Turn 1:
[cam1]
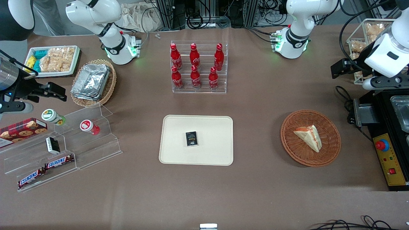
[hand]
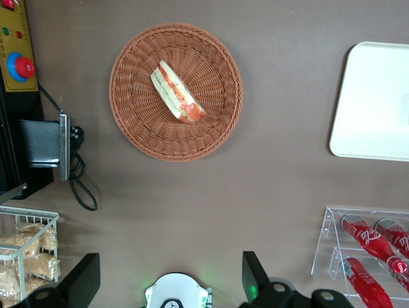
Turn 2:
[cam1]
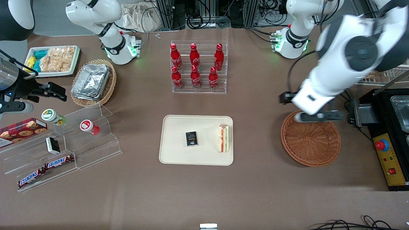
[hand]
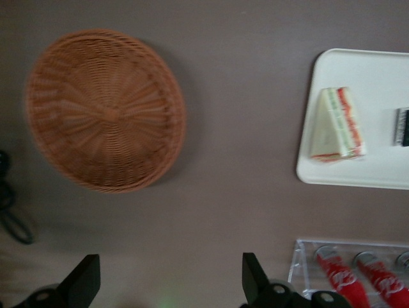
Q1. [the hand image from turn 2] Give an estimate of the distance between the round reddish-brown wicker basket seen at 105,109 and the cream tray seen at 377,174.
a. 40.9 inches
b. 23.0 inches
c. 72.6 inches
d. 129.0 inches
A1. b

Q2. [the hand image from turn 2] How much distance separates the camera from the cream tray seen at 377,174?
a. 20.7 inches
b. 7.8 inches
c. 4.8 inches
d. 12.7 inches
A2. a

